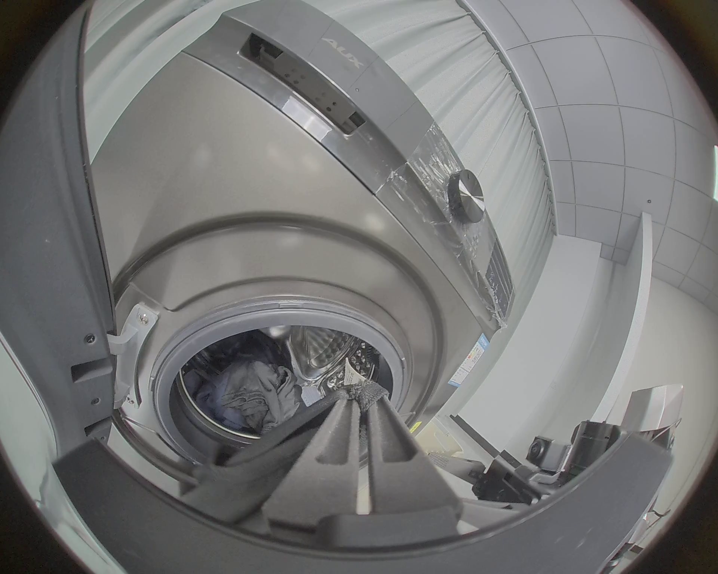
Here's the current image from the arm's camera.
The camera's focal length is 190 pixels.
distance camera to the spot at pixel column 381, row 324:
20.4 centimetres.
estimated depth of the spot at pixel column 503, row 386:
172.0 centimetres.
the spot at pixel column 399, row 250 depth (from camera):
17.6 centimetres.
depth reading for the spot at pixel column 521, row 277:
158.4 centimetres.
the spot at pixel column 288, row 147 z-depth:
11.2 centimetres.
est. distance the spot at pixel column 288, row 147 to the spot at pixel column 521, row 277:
224.8 centimetres.
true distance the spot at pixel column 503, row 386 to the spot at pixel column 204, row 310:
265.1 centimetres.
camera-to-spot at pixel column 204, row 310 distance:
12.7 centimetres.
